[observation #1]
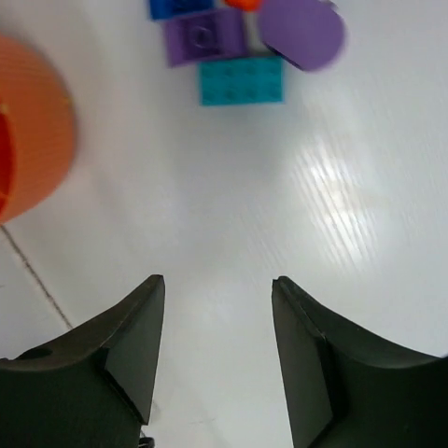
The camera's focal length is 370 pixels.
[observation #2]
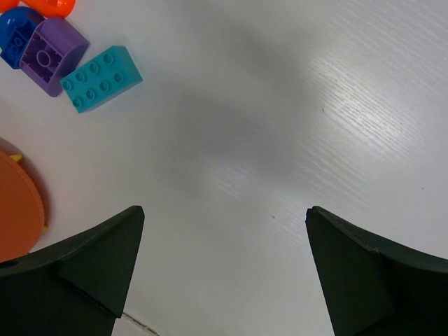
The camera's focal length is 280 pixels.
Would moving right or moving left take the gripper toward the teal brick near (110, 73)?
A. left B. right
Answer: A.
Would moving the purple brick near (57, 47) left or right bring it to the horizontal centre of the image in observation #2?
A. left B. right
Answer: B.
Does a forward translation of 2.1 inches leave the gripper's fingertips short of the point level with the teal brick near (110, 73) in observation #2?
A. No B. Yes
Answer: B.
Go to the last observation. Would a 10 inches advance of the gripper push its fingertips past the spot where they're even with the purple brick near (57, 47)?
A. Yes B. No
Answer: A.
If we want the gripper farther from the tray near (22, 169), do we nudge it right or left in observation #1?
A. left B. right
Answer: B.
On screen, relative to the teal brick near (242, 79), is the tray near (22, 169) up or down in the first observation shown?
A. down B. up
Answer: A.
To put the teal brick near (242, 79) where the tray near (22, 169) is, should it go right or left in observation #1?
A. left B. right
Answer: A.
